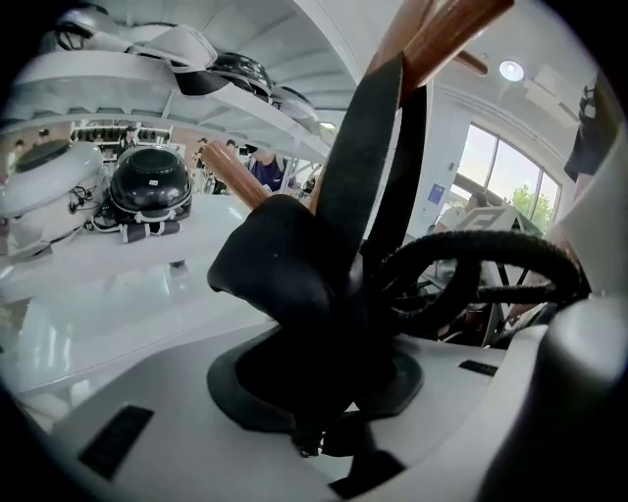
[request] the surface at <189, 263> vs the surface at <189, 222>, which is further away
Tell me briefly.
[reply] the surface at <189, 263>
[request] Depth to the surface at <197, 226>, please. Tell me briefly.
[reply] Around 43.8cm.
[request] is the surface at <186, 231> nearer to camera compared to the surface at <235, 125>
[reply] Yes.
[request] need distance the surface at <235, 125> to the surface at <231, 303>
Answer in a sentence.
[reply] It's about 90.4cm.
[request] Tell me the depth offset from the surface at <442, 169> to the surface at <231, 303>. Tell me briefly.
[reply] Something like -232.6cm.
